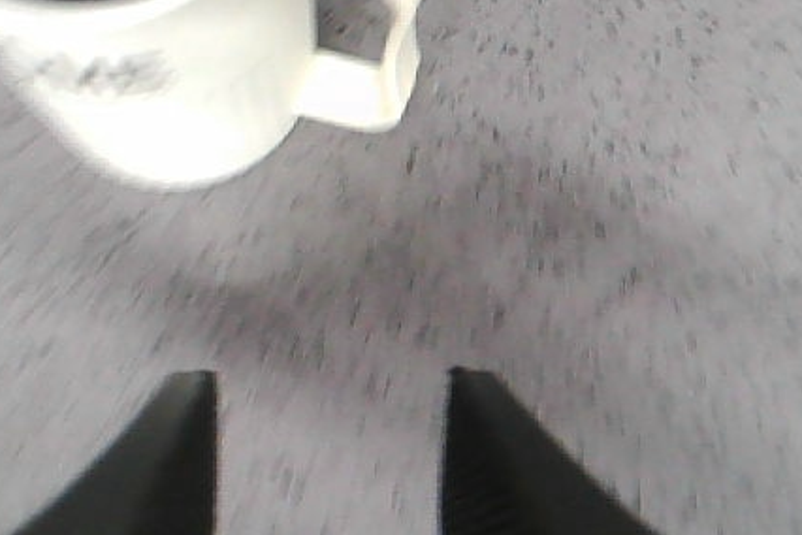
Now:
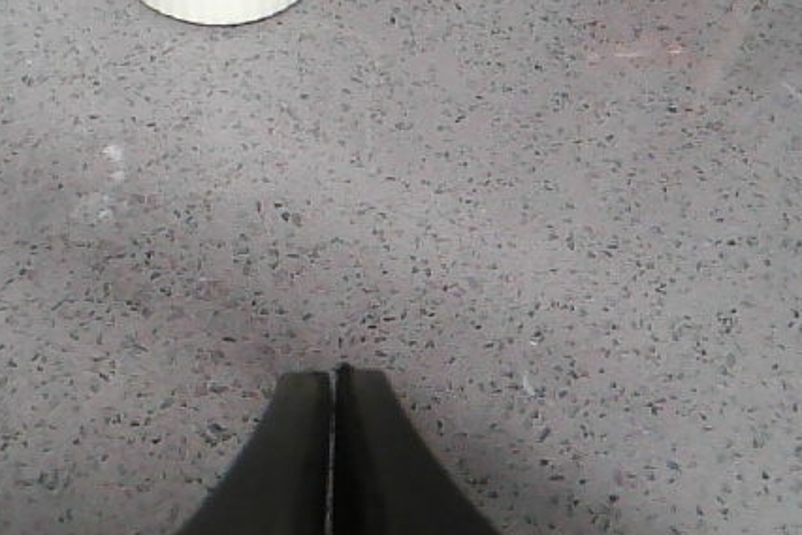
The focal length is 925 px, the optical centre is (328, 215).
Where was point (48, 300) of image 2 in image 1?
out of view
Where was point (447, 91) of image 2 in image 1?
[475, 286]
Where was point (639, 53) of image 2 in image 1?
[728, 202]
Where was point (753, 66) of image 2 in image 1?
out of view
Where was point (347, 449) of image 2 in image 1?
on the gripper
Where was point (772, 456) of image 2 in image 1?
out of view
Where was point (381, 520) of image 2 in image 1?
on the gripper
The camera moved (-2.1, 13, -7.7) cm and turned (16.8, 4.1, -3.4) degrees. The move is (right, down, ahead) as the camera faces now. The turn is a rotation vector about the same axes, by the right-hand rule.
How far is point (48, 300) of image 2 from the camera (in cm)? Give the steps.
In image 1: out of view, so can't triangulate
Depth by eye ~ 25.3 cm
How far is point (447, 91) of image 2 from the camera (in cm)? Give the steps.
In image 1: (475, 286)
Lens distortion: small
With the camera's turn undone = (475, 286) rotated by (-16.8, -4.1, 3.4) degrees = (402, 579)
Shift in y = 579 - 91 = 488 px
Pixels from centre = 579 - 215 = 364 px
Depth = (focal length * move down - pixels from centre * move ahead) / shift = (925 * 13 - 364 * (-7.7)) / 488 = (12025 - (-2802.8)) / 488 = 14827.8 / 488 = 30.4 cm
